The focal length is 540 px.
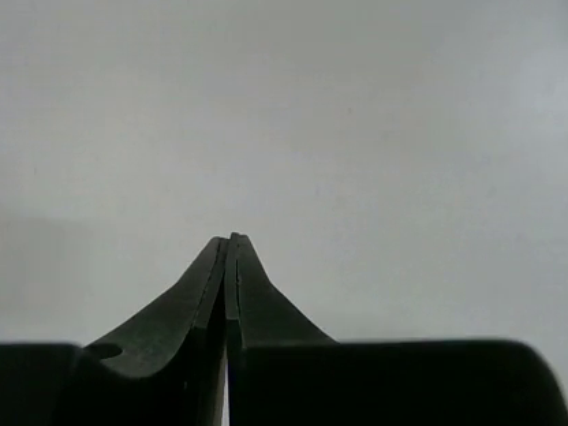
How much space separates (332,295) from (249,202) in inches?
3.29

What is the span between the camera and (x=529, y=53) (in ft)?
0.966

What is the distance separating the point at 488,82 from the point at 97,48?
0.307 m

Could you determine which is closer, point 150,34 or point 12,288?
point 150,34

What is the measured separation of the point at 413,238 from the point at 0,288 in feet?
1.232

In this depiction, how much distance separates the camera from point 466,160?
30.8 centimetres

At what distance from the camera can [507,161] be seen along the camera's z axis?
0.299m

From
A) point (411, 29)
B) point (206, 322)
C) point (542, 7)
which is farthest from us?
point (411, 29)

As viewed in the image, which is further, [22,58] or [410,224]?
[22,58]

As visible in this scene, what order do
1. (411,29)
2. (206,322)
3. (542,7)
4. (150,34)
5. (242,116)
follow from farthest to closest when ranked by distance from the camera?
(150,34) > (242,116) > (411,29) > (542,7) > (206,322)

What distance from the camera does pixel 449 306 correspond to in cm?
31.2

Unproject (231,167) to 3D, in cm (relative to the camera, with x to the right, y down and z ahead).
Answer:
(-3.7, -3.2, 37.6)

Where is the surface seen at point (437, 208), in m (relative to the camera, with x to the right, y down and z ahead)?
(0.087, -0.003, 0.315)

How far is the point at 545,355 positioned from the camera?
0.955 ft

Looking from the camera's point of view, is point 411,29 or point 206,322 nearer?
point 206,322

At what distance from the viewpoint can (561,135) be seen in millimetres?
288

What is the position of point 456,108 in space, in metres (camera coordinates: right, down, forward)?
(0.098, -0.060, 0.311)

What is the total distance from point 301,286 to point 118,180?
0.174 metres

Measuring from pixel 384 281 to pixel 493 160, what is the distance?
0.305ft

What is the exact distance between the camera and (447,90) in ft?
1.027

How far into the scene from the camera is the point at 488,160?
0.303 meters

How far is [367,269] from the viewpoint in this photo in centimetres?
33.2

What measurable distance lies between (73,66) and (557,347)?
1.341 feet
